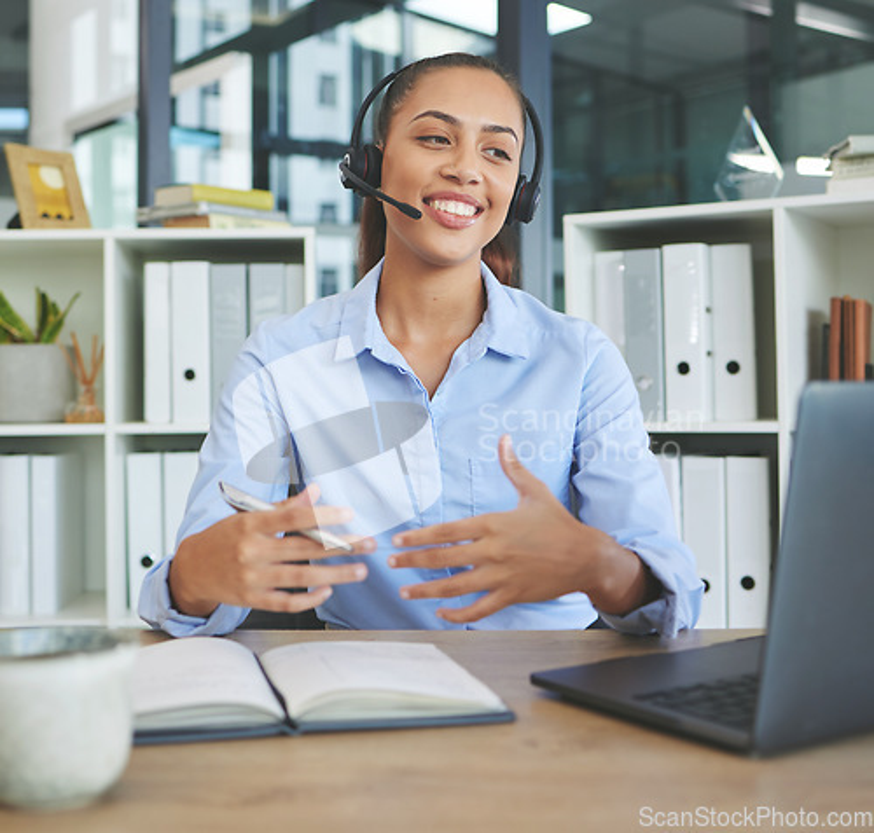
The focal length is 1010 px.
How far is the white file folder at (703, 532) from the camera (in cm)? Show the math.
Endpoints: (702, 456), (704, 627)
Real size ≈ 35.2 cm
Size in pixels = √((704 - 702)² + (627 - 456)²) = 171 px
Depth = focal length · real size / size in pixels = 1010 · 35.2 / 171 = 207.9 cm
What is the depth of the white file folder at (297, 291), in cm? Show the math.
Endpoints: (295, 264), (296, 312)
Real size ≈ 10.7 cm
Size in pixels = √((296 - 295)² + (312 - 264)²) = 48 px
Depth = focal length · real size / size in pixels = 1010 · 10.7 / 48 = 225.1 cm
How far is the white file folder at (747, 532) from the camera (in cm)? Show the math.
Endpoints: (746, 457), (750, 627)
Real size ≈ 34.8 cm
Size in pixels = √((750 - 746)² + (627 - 457)²) = 170 px
Depth = focal length · real size / size in pixels = 1010 · 34.8 / 170 = 206.8 cm
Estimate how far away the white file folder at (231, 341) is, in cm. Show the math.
Endpoints: (214, 264), (214, 404)
Real size ≈ 31.0 cm
Size in pixels = 404 - 264 = 140 px
Depth = focal length · real size / size in pixels = 1010 · 31.0 / 140 = 223.6 cm
